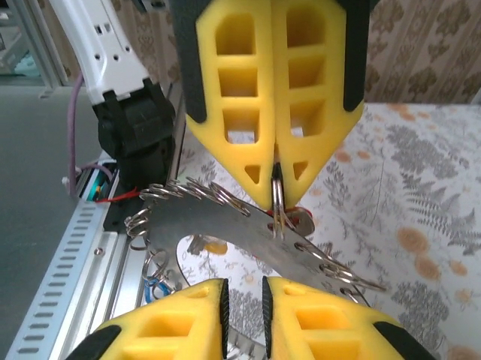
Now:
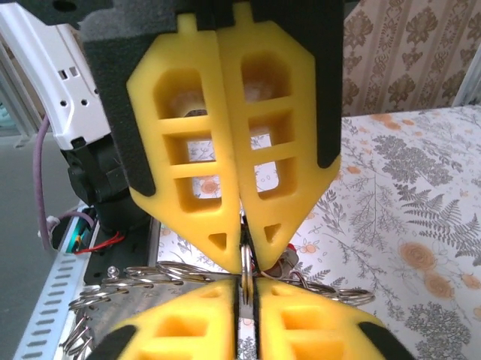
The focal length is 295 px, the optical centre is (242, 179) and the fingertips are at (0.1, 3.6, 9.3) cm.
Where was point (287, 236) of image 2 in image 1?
[311, 176]
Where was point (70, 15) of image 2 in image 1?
out of view
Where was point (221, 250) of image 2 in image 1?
[254, 183]
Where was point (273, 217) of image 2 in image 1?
[302, 154]
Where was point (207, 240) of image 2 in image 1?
[243, 171]
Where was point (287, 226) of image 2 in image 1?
[312, 166]
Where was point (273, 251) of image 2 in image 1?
[298, 187]
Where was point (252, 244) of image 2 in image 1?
[281, 179]
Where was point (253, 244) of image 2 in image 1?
[283, 178]
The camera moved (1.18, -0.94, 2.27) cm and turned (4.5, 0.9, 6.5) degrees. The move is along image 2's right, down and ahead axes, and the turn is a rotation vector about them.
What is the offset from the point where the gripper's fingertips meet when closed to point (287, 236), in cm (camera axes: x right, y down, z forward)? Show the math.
In image 1: (311, 176)
Lens distortion: small
Corrected for the turn = (311, 176) rotated by (-4.5, -0.9, -6.5) degrees = (307, 192)
Shift in y = 192 − 236 = -44 px
Pixels from centre = 192 − 179 = 13 px
Depth = (focal length × move down − pixels from centre × move ahead) ÷ shift = (295 × (-0.94) − 13 × 2.27) ÷ (-44) = (-277.3 − 29.51) ÷ (-44) = -306.81 ÷ (-44) = 7.0 cm
Right of the camera = (x − centre x) × depth ÷ focal length = (287 − 242) × 7.0 ÷ 295 = 1.1 cm
Down from the camera = (y − centre y) × depth ÷ focal length = (236 − 179) × 7.0 ÷ 295 = 1.4 cm
From the fingertips = (right, down, depth) − fingertips = (1.1, 1.4, 7.0) − (0.1, 3.6, 9.3) = (1.0, -2.2, -2.3) cm
Would closing now pinch that exact spot? no
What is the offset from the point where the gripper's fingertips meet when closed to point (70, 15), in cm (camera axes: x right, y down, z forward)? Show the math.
In image 1: out of view, so can't triangulate
Depth ≈ 8.5 cm
Right of the camera = (x − centre x) × depth ÷ focal length = (70 − 242) × 8.5 ÷ 295 = -5.0 cm
Down from the camera = (y − centre y) × depth ÷ focal length = (15 − 179) × 8.5 ÷ 295 = -4.7 cm
From the fingertips = (right, down, depth) − fingertips = (-5.0, -4.7, 8.5) − (0.1, 3.6, 9.3) = (-5.1, -8.3, -0.8) cm
Would closing now pinch that exact spot? no
